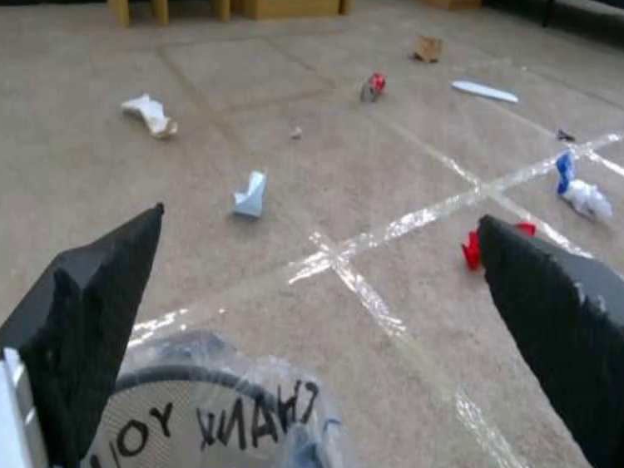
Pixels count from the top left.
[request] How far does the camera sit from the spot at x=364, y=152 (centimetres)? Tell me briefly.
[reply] Close to 122 centimetres.
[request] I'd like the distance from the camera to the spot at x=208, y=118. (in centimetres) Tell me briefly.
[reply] Approximately 127 centimetres.
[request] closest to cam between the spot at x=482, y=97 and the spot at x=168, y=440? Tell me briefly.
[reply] The spot at x=168, y=440 is nearer the lens.
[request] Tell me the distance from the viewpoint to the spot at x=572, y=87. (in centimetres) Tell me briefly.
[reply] Depth: 195 centimetres.
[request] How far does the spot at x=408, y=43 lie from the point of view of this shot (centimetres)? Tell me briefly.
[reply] 218 centimetres, roughly.
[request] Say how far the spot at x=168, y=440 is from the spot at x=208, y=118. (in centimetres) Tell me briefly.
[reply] I get 106 centimetres.
